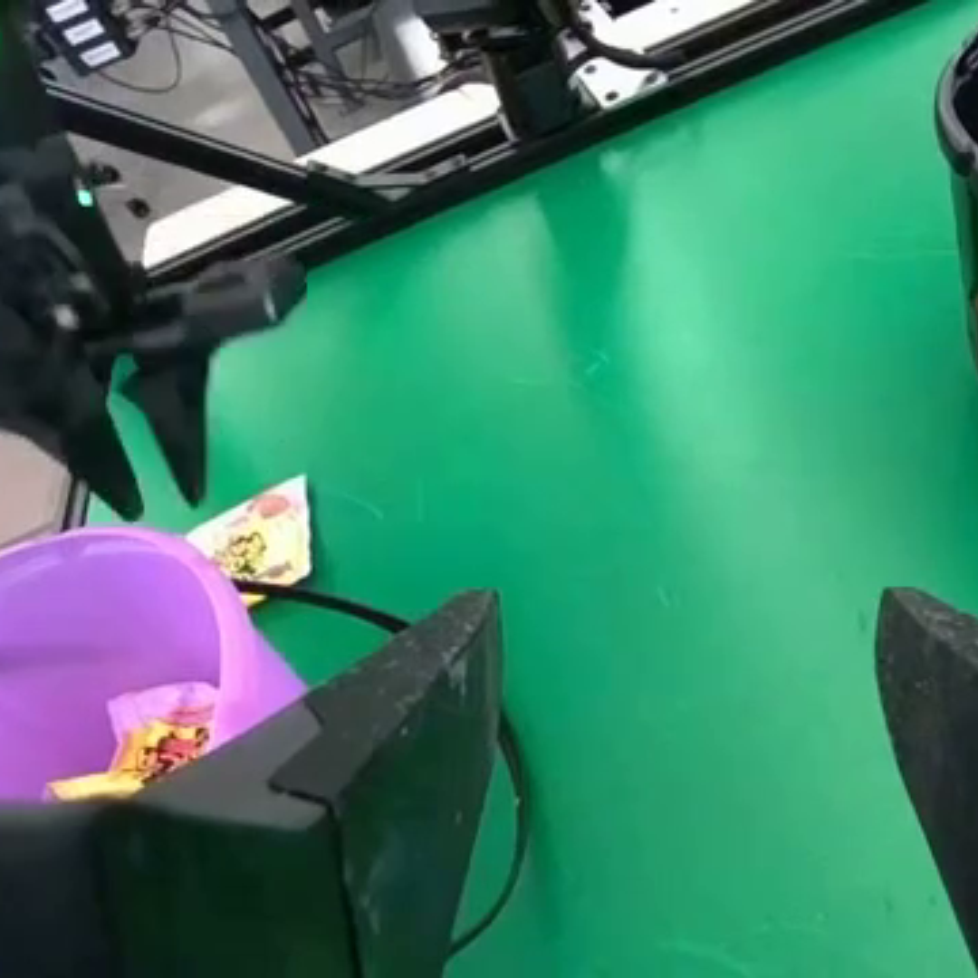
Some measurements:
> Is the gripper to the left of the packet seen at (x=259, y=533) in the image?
Nope.
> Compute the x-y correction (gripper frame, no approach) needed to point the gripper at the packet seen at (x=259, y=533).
It's 19.0 centimetres to the left and 12.7 centimetres down in the gripper's frame.
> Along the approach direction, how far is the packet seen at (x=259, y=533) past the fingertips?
Still 31.9 centimetres.
